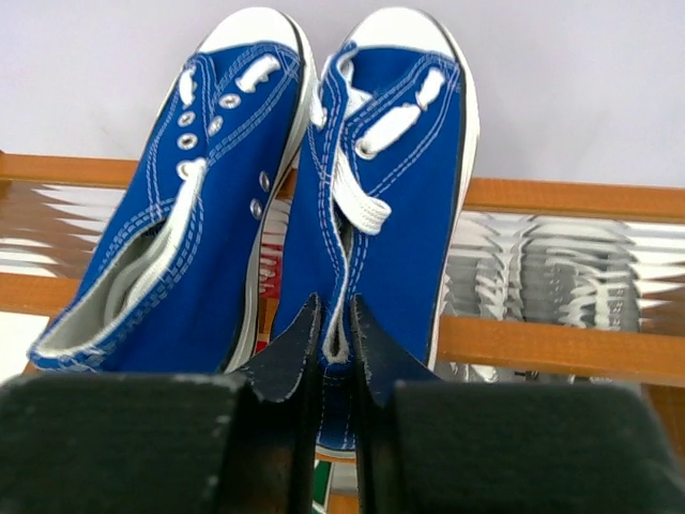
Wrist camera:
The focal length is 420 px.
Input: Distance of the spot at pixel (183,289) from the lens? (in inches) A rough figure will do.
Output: Somewhere near 6 inches.
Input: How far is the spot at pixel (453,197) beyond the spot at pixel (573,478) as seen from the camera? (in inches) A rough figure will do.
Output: The spot at pixel (453,197) sits 6 inches further back.
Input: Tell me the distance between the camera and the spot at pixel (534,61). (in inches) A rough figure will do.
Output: 15 inches from the camera.
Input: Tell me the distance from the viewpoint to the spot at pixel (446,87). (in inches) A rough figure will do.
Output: The spot at pixel (446,87) sits about 8 inches away.
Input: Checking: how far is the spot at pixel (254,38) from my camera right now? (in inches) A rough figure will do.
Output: 9 inches or so.
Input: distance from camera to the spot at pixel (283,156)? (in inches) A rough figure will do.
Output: Maybe 8 inches.
